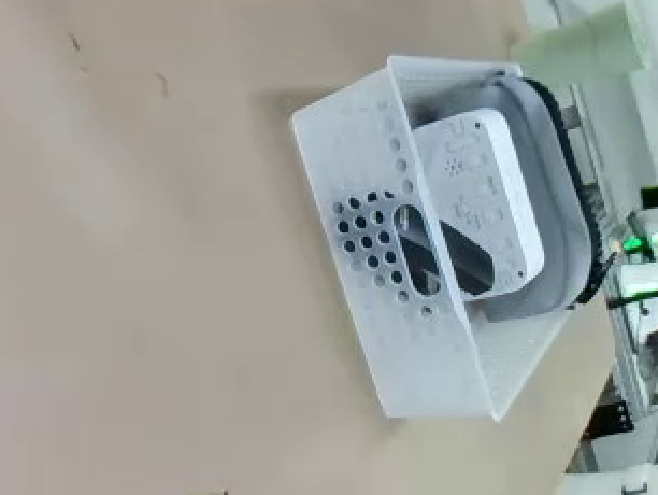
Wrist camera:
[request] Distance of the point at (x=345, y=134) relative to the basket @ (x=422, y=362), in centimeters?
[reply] 13.8 cm.
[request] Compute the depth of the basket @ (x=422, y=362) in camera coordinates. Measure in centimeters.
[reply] 44.3 cm.
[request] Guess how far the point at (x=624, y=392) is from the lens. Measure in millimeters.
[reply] 1920 mm.
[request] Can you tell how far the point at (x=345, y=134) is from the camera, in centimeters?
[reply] 43.9 cm.
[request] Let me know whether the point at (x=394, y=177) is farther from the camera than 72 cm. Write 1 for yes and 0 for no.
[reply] 0
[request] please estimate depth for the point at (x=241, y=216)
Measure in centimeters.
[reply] 39.4 cm.
